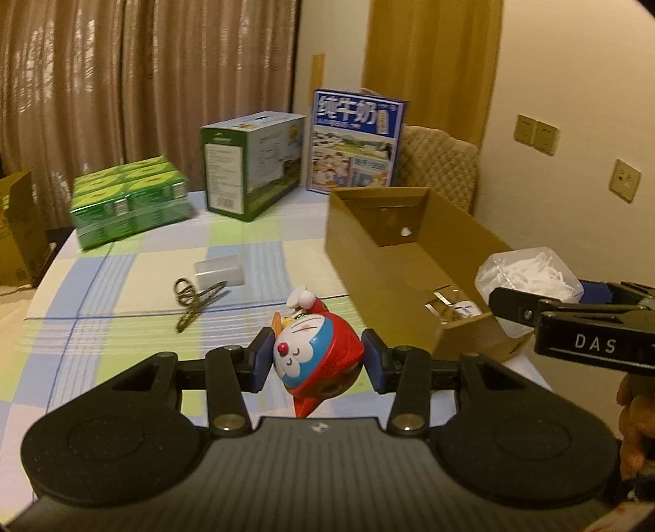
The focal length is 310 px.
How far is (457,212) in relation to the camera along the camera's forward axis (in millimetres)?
490

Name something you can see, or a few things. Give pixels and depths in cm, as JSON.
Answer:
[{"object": "cardboard box", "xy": [364, 250], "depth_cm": 39.1}, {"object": "blue milk carton", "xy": [354, 143], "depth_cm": 69.3}, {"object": "small translucent case", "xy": [219, 268], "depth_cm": 46.0}, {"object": "padded chair", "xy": [442, 164], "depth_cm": 85.4}, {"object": "green-white carton", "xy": [254, 160], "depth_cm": 58.0}, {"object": "floss box", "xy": [528, 282], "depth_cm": 17.1}]

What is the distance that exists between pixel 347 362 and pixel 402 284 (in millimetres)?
200

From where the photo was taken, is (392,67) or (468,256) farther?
(392,67)

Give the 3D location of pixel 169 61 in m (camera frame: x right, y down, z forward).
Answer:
(-0.725, -0.953, 1.105)

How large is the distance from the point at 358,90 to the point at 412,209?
40.7cm

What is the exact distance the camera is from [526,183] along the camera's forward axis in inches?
30.69

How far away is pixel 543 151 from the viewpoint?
68.7cm

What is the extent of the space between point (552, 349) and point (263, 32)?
1624mm

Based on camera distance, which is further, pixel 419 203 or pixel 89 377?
pixel 419 203

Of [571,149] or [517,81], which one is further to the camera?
[517,81]

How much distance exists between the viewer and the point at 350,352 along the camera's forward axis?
5.01 inches

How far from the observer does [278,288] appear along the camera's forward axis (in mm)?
478

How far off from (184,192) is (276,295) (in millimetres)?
320

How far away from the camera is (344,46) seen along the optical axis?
771 mm

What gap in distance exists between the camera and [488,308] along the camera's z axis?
440 millimetres

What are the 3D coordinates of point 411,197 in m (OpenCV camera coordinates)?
(0.173, -0.118, 0.552)

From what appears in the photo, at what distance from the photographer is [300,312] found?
0.497 ft
